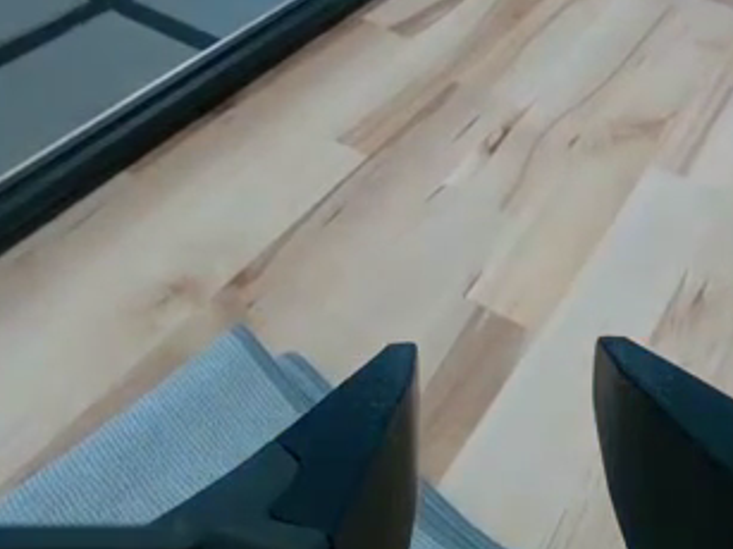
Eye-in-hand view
- How far is the folded cloth at <161, 459> from me, looking through this camera? Give it in centimeters. Digits only.
= 27.8
- How far is pixel <125, 347> from me, looking through this camera? Give it in centimeters. Digits only.
= 33.9
- How far is pixel <433, 282> from me, looking through this camera? Give it in centimeters. Digits only.
= 36.7
- How far is pixel <342, 340> from me, looking through this camera? Give it in centimeters. Digits only.
= 34.3
